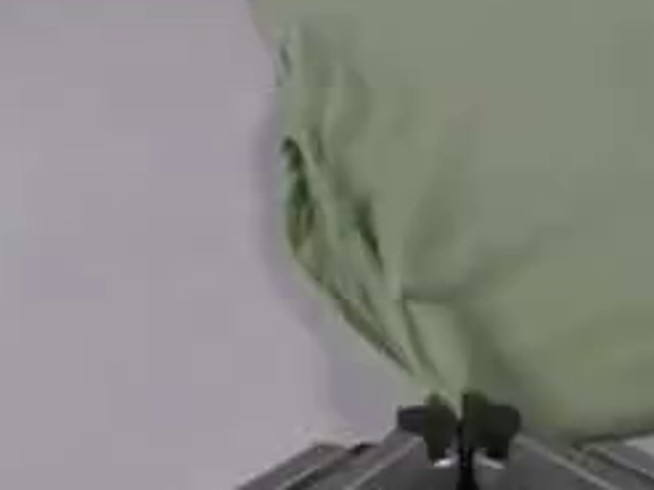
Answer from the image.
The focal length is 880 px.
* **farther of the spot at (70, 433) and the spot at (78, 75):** The spot at (78, 75)
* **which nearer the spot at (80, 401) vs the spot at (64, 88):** The spot at (80, 401)
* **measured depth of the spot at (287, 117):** 37.6 centimeters
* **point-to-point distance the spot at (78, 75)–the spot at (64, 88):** 1.3 centimeters
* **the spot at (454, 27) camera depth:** 43.1 centimeters
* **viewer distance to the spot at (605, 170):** 32.1 centimeters
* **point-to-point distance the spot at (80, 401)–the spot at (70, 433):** 1.2 centimeters
